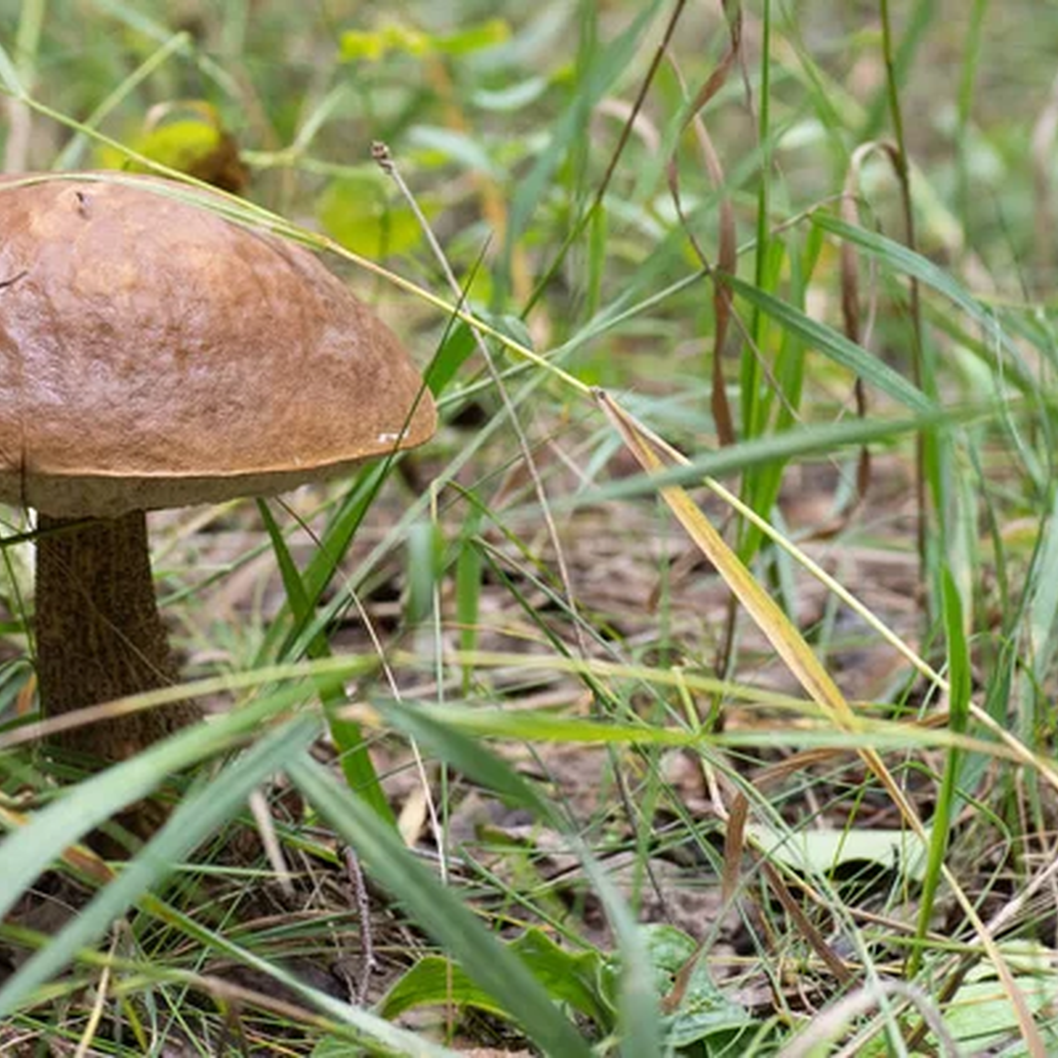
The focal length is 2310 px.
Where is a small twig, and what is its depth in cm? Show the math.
Pixel: (493, 371)
Edges: (382, 144), (583, 646)
Size in the image = √((583 - 382)² + (646 - 144)²) = 541 px
True size ≈ 9.6 cm
Distance = focal length × true size / size in the image = 2310 × 9.6 / 541 = 41.0 cm
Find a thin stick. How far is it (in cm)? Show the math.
Pixel: (363, 924)
Edges: (353, 850), (363, 1003)
Size in the image = √((363 - 353)² + (1003 - 850)²) = 153 px
True size ≈ 2.6 cm
Distance = focal length × true size / size in the image = 2310 × 2.6 / 153 = 39.3 cm
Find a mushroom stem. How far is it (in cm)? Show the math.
Pixel: (101, 636)
Edges: (85, 522), (120, 760)
Size in the image = √((120 - 85)² + (760 - 522)²) = 241 px
True size ≈ 4.5 cm
Distance = focal length × true size / size in the image = 2310 × 4.5 / 241 = 43.1 cm
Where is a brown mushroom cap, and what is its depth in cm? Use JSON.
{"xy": [88, 350], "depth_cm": 36.5}
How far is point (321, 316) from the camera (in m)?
0.39
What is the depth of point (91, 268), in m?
0.37
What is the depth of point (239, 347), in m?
0.37
